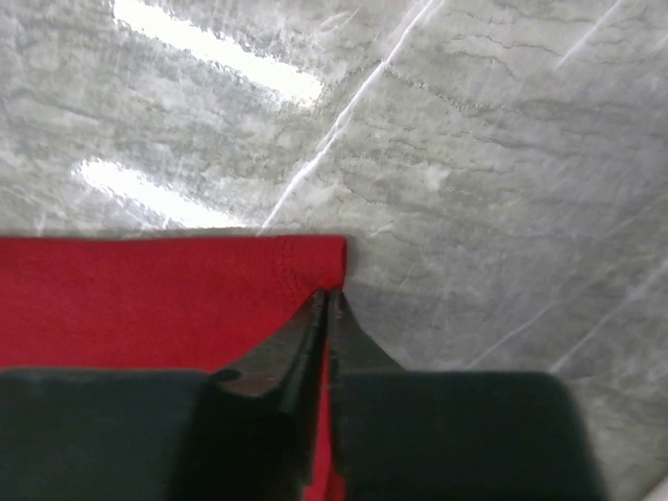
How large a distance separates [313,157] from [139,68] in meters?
0.07

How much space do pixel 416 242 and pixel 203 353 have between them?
4.20 inches

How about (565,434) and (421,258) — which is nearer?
(565,434)

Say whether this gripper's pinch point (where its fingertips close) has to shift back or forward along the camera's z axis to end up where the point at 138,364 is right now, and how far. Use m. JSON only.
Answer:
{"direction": "forward", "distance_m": 0.041}

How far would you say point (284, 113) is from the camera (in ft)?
0.45

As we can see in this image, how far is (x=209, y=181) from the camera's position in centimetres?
14.9

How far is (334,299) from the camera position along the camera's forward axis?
0.436ft

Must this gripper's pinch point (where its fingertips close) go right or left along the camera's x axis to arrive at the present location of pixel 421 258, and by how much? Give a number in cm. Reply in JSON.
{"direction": "right", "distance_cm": 3.3}

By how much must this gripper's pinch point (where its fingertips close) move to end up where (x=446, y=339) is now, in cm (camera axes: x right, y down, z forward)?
(4.4, 1.6, 0.4)

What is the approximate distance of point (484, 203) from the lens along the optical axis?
136 millimetres

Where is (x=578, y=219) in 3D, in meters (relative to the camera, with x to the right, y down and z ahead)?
(0.077, -0.009, 0.132)

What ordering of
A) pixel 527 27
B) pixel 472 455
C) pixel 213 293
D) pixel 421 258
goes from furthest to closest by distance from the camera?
pixel 213 293, pixel 421 258, pixel 527 27, pixel 472 455

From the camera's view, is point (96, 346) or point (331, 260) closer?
point (331, 260)

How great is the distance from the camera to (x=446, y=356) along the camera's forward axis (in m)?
0.15

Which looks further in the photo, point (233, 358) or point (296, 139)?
point (233, 358)

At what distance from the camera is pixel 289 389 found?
6.3 cm

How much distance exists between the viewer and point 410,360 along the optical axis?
0.16m

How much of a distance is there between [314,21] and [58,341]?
183mm

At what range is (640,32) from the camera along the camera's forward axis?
0.374ft

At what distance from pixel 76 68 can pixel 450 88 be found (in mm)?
129

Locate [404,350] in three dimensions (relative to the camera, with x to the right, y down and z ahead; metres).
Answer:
(0.024, 0.039, 0.157)

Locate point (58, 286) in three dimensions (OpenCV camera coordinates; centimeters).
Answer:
(-12.5, 1.7, 17.9)

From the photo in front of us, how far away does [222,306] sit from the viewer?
6.60 inches

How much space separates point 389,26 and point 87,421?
127 mm

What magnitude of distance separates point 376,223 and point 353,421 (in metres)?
0.12

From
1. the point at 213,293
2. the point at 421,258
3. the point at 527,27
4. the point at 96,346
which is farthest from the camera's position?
the point at 96,346

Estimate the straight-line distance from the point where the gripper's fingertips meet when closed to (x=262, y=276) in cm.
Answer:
2.8
